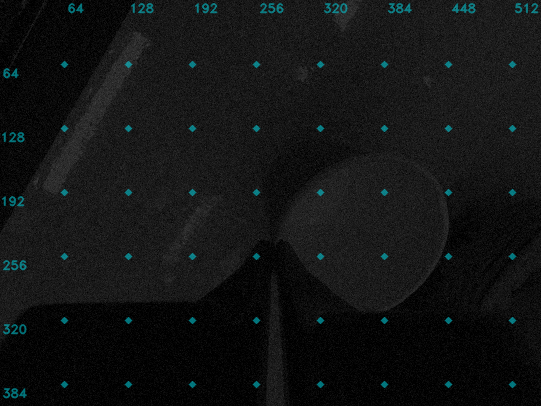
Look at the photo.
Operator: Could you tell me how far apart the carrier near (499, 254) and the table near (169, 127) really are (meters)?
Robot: Best guess: 0.227 m.
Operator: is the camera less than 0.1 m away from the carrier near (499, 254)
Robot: no
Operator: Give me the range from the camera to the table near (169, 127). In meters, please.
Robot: Roughly 0.212 m from the viewpoint.
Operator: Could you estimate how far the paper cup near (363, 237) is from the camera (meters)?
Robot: Looks like 0.199 m.
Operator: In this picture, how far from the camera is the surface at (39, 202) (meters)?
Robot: Roughly 0.212 m from the viewpoint.
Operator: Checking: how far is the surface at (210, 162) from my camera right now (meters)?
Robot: Close to 0.224 m.
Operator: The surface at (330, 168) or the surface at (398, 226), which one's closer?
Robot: The surface at (330, 168) is closest.
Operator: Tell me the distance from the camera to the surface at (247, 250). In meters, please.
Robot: It's roughly 0.251 m from the lens.
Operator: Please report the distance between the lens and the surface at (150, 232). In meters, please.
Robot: 0.232 m or so.
